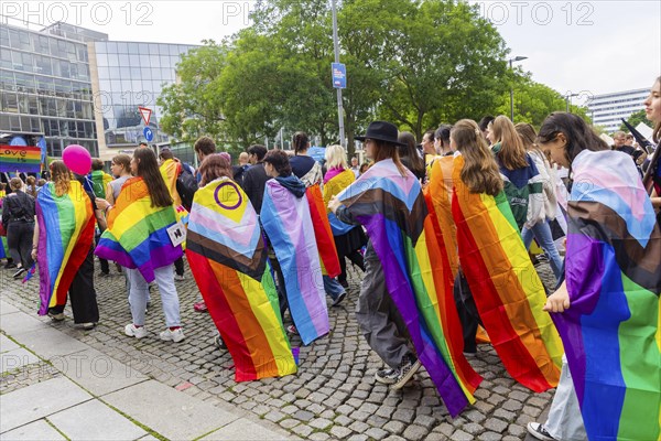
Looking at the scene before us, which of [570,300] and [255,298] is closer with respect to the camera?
[570,300]

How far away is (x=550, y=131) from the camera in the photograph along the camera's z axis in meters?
2.71

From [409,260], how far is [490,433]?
1160mm

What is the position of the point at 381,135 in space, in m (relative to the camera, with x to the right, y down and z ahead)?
(0.37, -0.62, 3.34)

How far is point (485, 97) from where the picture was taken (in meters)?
21.2

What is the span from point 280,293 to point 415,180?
2227mm

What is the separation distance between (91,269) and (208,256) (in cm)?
246

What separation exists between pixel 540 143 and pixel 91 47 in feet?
205

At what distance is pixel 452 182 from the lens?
3.70 m

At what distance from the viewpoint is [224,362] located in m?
4.29

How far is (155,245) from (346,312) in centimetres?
221

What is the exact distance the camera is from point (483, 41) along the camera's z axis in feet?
69.9

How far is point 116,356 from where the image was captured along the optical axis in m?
4.62

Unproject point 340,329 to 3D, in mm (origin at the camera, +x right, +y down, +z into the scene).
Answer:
(109, 1131, 4824)

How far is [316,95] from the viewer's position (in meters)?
18.2

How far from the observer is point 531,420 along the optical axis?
9.50 ft

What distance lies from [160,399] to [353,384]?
1504mm

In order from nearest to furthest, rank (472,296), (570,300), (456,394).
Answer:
(570,300) → (456,394) → (472,296)

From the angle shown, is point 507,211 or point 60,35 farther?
point 60,35

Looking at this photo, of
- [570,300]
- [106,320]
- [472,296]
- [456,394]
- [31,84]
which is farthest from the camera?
[31,84]

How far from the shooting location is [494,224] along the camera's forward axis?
135 inches

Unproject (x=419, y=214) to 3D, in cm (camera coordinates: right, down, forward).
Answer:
(62, -4, 326)
